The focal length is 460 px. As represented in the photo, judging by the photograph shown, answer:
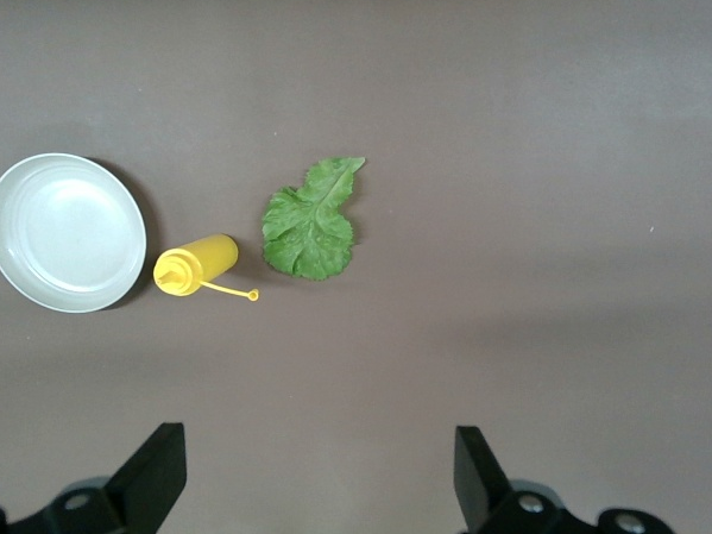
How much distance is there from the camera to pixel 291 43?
538mm

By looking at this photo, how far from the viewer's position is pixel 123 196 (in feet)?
1.831

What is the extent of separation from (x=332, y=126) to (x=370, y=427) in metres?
0.401

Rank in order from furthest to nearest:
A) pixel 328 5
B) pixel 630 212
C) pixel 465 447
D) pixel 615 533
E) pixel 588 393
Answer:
pixel 588 393
pixel 630 212
pixel 328 5
pixel 465 447
pixel 615 533

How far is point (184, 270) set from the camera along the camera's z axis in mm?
441

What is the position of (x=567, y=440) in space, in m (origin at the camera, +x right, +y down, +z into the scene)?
(0.292, 0.240, 0.630)

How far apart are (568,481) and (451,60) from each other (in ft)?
1.920

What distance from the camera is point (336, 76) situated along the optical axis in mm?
544

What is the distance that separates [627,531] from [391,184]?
500 millimetres

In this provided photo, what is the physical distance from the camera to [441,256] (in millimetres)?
584

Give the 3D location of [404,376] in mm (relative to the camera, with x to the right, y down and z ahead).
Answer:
(65, 147, 617)

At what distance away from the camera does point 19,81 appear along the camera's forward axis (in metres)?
0.552

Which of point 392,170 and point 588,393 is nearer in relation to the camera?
point 392,170

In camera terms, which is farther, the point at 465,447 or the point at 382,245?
the point at 382,245

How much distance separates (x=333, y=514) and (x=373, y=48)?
629 millimetres

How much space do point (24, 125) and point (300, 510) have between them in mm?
629

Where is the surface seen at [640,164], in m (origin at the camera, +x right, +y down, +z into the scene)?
(0.346, -0.125, 0.558)

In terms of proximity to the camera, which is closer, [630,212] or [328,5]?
[328,5]

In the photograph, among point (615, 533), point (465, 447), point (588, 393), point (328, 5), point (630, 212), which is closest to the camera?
point (615, 533)

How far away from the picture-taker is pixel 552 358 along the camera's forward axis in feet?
1.992

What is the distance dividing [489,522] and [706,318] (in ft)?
2.136

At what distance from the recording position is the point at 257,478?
0.651m

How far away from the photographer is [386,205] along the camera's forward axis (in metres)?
0.574
